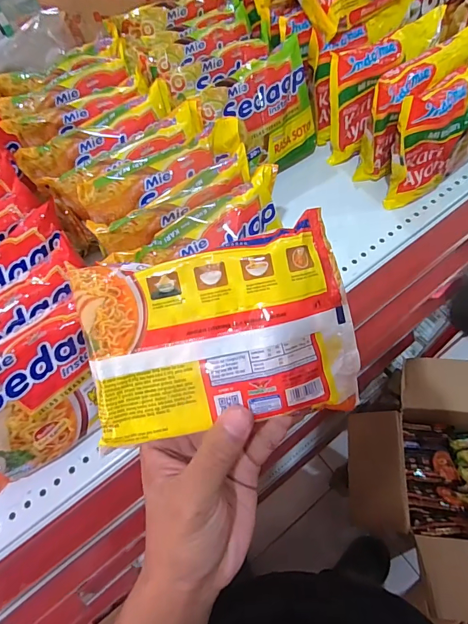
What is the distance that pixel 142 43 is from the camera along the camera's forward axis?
403 millimetres

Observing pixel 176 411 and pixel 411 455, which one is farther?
pixel 411 455

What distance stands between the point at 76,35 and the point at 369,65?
1.105ft

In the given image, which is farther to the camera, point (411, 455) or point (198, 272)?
point (411, 455)

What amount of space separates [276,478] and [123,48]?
3.924 ft

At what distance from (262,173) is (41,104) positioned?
236 mm

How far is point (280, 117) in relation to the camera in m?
0.385

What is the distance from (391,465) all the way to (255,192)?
0.710 meters

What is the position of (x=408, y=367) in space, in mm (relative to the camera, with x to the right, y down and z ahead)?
(388, 123, 853)

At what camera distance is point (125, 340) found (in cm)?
21.0

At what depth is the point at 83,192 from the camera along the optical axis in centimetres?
30.8

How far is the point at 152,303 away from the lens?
208 millimetres

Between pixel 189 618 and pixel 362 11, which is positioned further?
pixel 362 11

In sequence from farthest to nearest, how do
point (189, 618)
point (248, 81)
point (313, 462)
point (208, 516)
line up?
1. point (313, 462)
2. point (248, 81)
3. point (189, 618)
4. point (208, 516)

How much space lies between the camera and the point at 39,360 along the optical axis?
258 millimetres

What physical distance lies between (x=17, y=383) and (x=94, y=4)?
447mm

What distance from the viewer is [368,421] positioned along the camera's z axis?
0.852 metres

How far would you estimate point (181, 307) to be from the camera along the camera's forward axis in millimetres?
207

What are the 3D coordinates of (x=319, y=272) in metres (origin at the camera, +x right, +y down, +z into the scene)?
(0.047, -0.022, 0.212)

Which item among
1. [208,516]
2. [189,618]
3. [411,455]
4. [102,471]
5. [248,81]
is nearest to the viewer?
[208,516]

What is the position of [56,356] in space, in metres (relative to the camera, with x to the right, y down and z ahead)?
(-0.118, 0.029, 0.262)

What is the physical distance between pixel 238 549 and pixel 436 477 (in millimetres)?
792

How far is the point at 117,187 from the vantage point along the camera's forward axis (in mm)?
310
